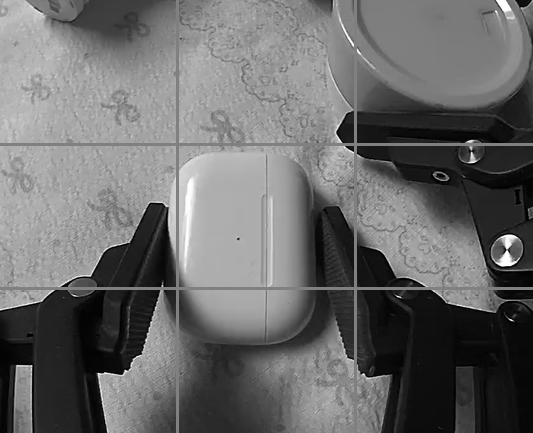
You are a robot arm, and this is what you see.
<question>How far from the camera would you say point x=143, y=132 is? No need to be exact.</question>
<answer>13 cm</answer>
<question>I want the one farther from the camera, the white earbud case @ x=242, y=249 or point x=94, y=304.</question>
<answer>The white earbud case @ x=242, y=249</answer>
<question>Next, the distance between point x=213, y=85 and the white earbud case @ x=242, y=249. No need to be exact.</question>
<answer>6 cm</answer>
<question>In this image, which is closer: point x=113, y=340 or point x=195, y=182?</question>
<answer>Point x=113, y=340</answer>
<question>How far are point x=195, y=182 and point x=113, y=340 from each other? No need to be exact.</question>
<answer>5 cm</answer>
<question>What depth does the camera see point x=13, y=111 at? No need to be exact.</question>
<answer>13 cm</answer>
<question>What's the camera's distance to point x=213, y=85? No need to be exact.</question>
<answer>13 cm</answer>
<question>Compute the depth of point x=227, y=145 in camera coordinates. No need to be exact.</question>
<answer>13 cm</answer>
